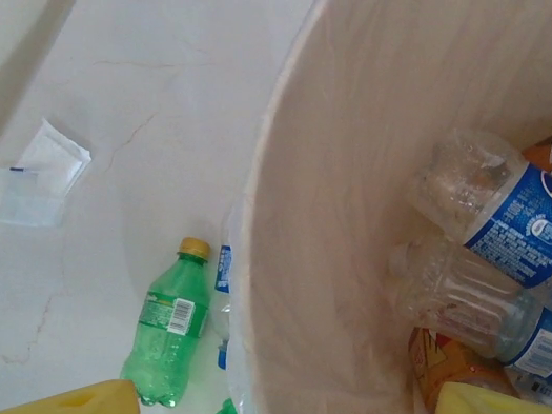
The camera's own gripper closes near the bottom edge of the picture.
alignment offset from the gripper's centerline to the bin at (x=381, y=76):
34 mm right and 62 mm up
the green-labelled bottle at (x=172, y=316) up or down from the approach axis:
down
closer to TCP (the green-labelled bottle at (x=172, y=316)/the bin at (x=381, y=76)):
bin
